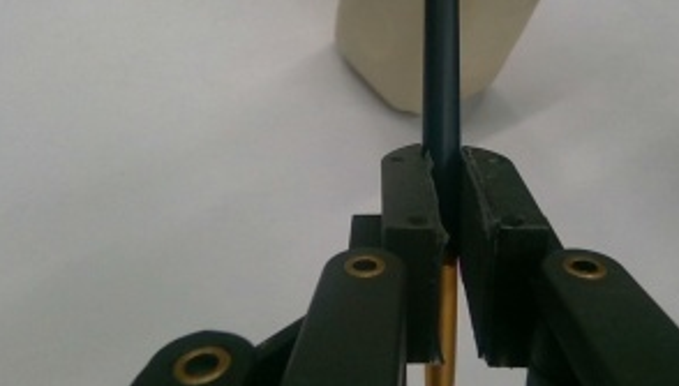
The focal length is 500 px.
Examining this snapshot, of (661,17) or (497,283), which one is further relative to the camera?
(661,17)

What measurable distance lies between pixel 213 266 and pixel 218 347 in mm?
152

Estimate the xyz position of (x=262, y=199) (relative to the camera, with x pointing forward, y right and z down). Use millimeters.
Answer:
(233, -34, 3)

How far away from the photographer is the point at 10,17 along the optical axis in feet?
0.90

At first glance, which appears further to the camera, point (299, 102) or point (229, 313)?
point (299, 102)

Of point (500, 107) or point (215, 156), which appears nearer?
point (215, 156)

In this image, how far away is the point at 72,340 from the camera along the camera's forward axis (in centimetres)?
18.9

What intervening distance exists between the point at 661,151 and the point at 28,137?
1.127 ft

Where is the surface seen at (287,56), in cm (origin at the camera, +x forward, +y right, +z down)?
(29.0, -2.9, -7.8)

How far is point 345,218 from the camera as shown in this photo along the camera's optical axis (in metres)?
0.23

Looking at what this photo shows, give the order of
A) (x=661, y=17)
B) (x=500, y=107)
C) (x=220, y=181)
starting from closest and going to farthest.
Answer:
(x=220, y=181)
(x=500, y=107)
(x=661, y=17)

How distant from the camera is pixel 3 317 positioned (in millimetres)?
190

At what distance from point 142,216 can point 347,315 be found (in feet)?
0.58

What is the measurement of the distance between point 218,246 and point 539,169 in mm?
174

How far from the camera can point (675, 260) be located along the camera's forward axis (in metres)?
0.25

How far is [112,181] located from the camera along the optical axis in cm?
22.8

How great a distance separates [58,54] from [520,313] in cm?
26.6

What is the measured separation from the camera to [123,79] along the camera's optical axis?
10.29 inches

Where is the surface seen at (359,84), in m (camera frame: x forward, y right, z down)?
(0.285, 0.012, -0.062)

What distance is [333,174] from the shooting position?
247 mm

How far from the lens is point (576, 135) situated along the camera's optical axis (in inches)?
11.44

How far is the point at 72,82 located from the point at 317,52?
4.95 inches

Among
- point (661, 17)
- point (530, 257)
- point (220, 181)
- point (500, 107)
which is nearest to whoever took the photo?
point (530, 257)
